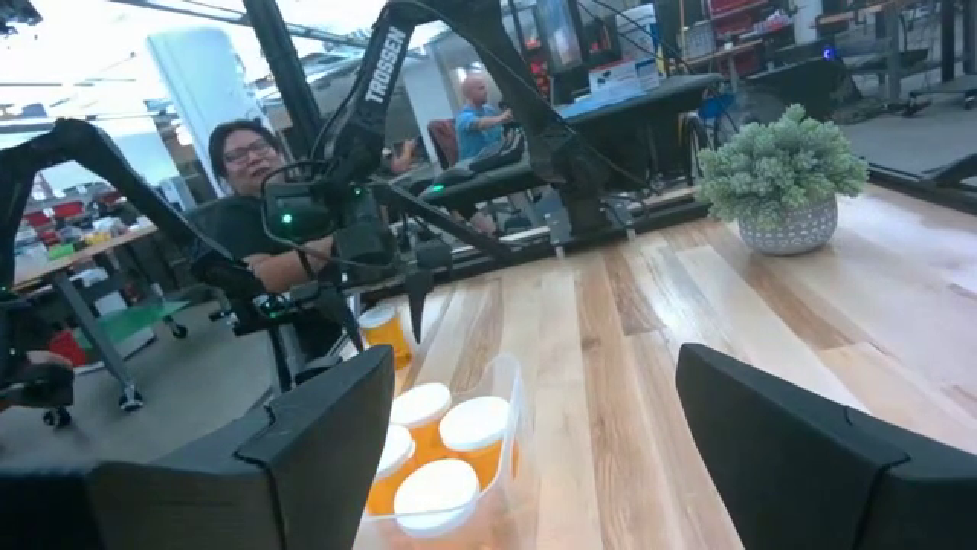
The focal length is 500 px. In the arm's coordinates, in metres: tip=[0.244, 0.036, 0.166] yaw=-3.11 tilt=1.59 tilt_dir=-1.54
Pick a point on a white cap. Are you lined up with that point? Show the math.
White cap: at (435, 498)
Going straight down, the gripper lands: below the image
Error right in the image ≈ -0.073 m
Error up in the image ≈ 0.105 m
Image right, in the arm's axes = (cos(yaw), sin(yaw)) = (cos(-3.11), sin(-3.11)) = (-1.000, -0.032)
Image up, in the arm's axes = (-sin(yaw), cos(yaw)) = (0.032, -1.000)
Move = error right × image right + error up × image up = -0.073 × (-1.000, -0.032) + 0.105 × (0.032, -1.000) = (0.076, -0.103) m
New position = tip + move = (0.244, 0.036) + (0.076, -0.103) = (0.320, -0.067) m
Distance to move = √(0.076² + (-0.103)²) = 0.128 m
Lined up (within 0.02 m)? 0.128 ≥ 0.02, so no
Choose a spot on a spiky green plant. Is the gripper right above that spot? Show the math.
Spiky green plant: at (788, 162)
Going straight down, the gripper lands: below the image
Error right in the image ≈ 0.254 m
Error up in the image ≈ 0.366 m
Image right, in the arm's axes = (cos(yaw), sin(yaw)) = (cos(-3.11), sin(-3.11)) = (-1.000, -0.032)
Image up, in the arm's axes = (-sin(yaw), cos(yaw)) = (0.032, -1.000)
Move = error right × image right + error up × image up = 0.254 × (-1.000, -0.032) + 0.366 × (0.032, -1.000) = (-0.242, -0.374) m
New position = tip + move = (0.244, 0.036) + (-0.242, -0.374) = (0.002, -0.338) m
Distance to move = √((-0.242)² + (-0.374)²) = 0.445 m
Lined up (within 0.02 m)? 0.445 ≥ 0.02, so no
